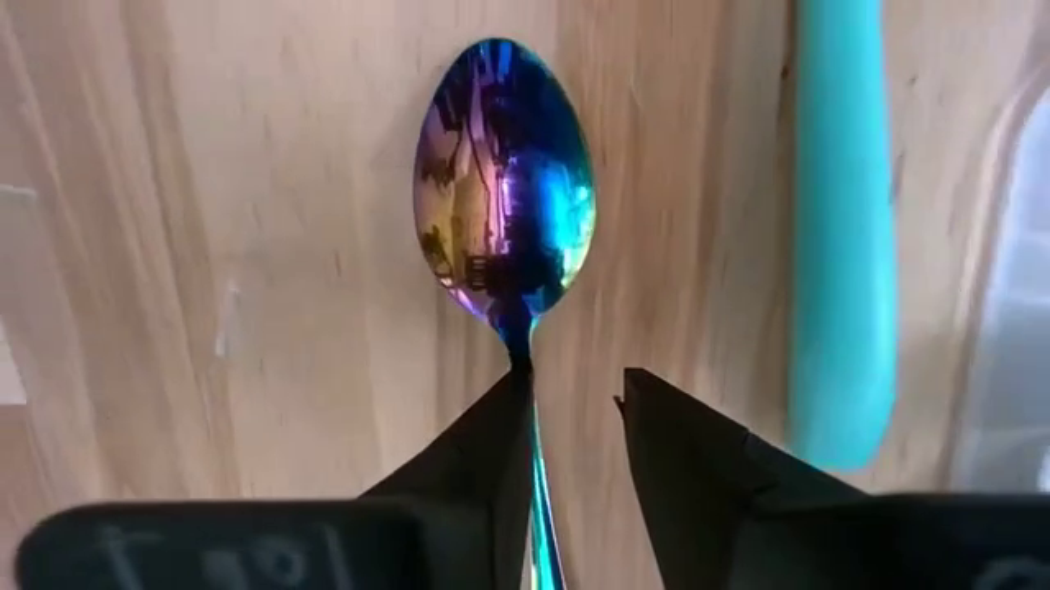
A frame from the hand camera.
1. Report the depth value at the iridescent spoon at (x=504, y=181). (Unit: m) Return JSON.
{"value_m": 0.099}
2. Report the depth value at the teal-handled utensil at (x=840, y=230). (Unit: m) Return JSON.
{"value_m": 0.104}
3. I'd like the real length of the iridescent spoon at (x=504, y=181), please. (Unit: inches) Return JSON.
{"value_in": 2.3}
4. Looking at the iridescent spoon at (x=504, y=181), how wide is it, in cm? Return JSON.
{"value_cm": 3.5}
